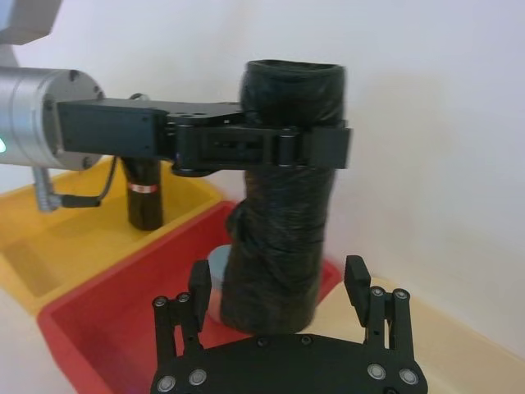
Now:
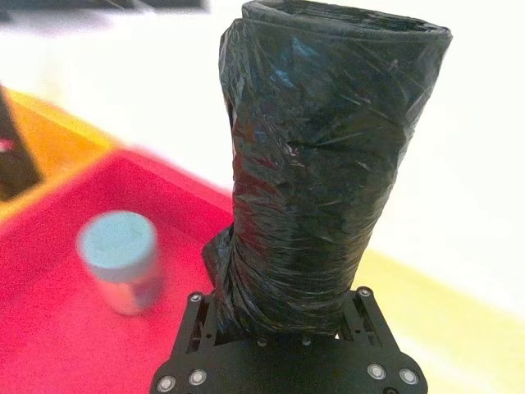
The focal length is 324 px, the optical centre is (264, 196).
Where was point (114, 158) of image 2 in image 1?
[219, 205]
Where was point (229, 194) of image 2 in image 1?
hidden
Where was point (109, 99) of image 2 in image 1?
hidden
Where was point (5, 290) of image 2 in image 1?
[140, 292]
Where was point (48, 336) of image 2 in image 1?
hidden
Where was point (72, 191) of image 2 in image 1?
[193, 228]
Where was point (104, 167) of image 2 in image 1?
[215, 213]
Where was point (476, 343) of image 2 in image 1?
out of view
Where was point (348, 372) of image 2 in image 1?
on the gripper
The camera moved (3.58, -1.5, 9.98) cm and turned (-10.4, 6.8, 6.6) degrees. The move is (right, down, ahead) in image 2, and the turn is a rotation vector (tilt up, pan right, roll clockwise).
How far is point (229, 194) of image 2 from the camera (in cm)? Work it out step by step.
Match in image 1: hidden, so can't triangulate
Estimated depth ≈ 29.1 cm
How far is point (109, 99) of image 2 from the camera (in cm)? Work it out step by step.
Match in image 1: hidden, so can't triangulate
Estimated depth ≈ 29.5 cm
